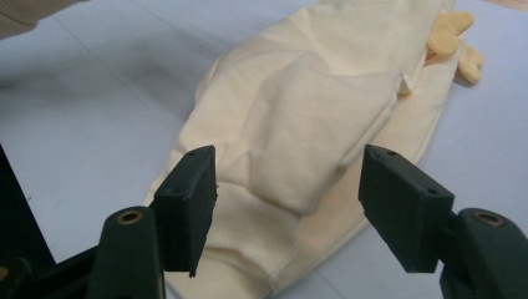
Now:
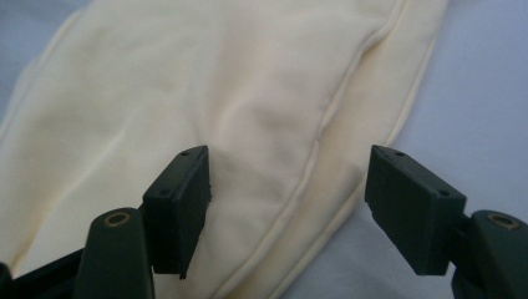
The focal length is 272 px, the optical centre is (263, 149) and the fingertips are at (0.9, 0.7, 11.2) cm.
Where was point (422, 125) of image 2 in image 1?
[434, 160]
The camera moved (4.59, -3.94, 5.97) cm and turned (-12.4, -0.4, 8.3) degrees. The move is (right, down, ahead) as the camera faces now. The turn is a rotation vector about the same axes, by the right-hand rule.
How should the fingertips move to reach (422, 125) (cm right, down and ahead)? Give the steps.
Same point in image 1: (434, 160)
Lens distortion: small
Without the rotation = (434, 160) rotated by (12.4, 0.4, -8.3) degrees = (436, 75)
Shift in y = 75 - 125 = -50 px
Pixels from centre = 75 - 149 = -74 px
Depth = (focal length * move down - pixels from centre * move ahead) / shift = (272 * (-3.94) - (-74) * 5.97) / (-50) = (-1071.68 - (-441.78)) / (-50) = -629.9 / (-50) = 12.6 cm
Right of the camera = (x - centre x) * depth / focal length = (422 - 263) * 12.6 / 272 = 7.4 cm
Down from the camera = (y - centre y) * depth / focal length = (125 - 149) * 12.6 / 272 = -1.1 cm
Offset = (right, down, depth) - fingertips = (7.4, -1.1, 12.6) - (0.9, 0.7, 11.2) = (6.5, -1.8, 1.4) cm
Between the fingers? no
